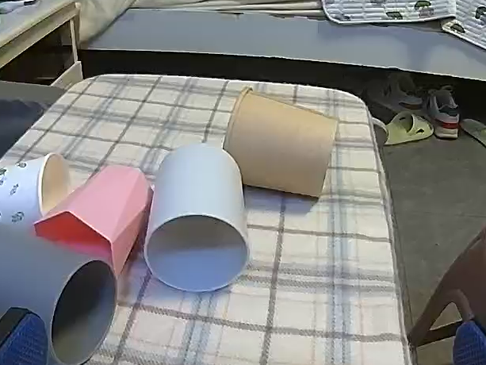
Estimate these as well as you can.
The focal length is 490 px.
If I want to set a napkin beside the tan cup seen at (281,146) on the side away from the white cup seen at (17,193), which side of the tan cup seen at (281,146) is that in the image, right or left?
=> right
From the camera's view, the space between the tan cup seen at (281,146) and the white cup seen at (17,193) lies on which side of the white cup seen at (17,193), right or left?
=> right
